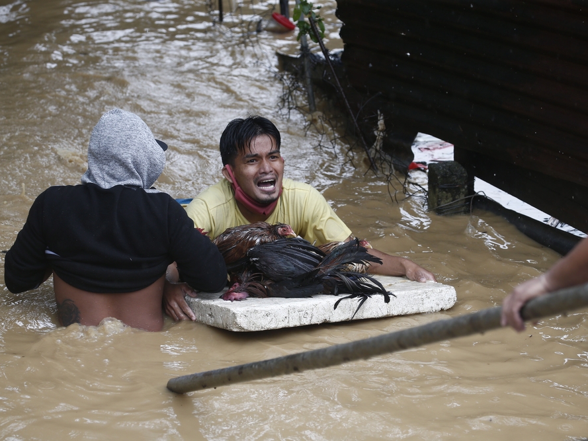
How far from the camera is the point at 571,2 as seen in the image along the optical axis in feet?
13.8

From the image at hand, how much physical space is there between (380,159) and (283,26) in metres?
4.85

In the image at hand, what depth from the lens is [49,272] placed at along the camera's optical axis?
129 inches

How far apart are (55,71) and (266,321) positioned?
6.33 meters

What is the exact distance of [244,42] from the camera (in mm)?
9668

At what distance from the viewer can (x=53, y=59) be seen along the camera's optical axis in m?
8.49

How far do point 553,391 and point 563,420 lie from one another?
264mm

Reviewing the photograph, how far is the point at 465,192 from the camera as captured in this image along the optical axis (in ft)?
18.7

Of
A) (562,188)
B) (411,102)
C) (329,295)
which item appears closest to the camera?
(329,295)

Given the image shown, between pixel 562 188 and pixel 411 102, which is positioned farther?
pixel 411 102

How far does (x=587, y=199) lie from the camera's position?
4.60 m

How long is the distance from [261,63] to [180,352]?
675cm

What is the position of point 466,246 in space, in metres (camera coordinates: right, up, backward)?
(1.38, -0.21, -4.90)

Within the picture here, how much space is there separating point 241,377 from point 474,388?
45.6 inches

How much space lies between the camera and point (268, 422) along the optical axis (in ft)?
8.10

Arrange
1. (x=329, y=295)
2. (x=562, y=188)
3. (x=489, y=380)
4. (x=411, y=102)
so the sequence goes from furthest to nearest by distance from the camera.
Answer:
1. (x=411, y=102)
2. (x=562, y=188)
3. (x=329, y=295)
4. (x=489, y=380)

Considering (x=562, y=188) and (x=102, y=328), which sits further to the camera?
(x=562, y=188)

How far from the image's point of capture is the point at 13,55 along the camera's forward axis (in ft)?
28.3

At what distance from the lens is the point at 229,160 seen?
12.9 feet

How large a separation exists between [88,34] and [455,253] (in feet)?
24.3

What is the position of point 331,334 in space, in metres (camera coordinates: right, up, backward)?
(0.20, -0.62, -3.30)

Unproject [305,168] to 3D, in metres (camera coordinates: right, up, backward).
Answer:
(0.12, 0.57, -6.66)

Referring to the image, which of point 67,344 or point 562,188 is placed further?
point 562,188
